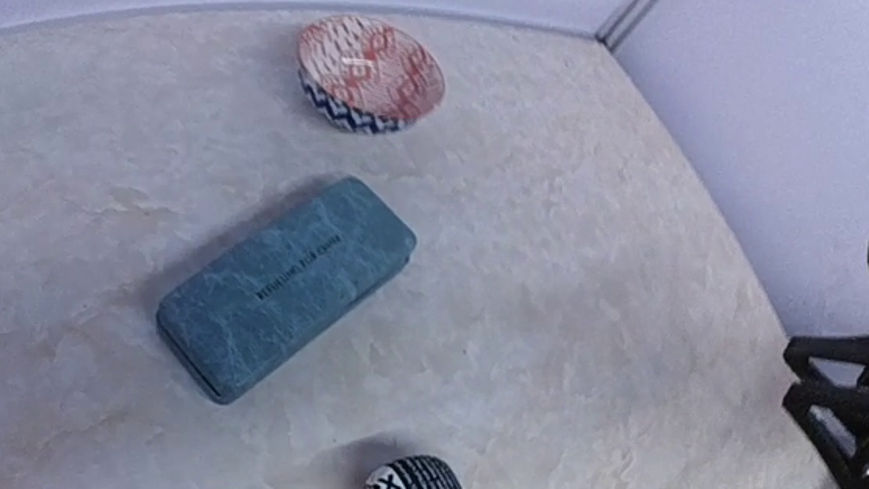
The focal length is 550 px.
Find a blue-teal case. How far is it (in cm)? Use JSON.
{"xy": [282, 285], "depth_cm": 30.1}
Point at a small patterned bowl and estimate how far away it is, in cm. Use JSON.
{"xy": [368, 75], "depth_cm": 43.3}
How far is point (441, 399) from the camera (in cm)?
34.9
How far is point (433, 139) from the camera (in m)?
0.45
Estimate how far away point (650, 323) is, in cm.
46.1
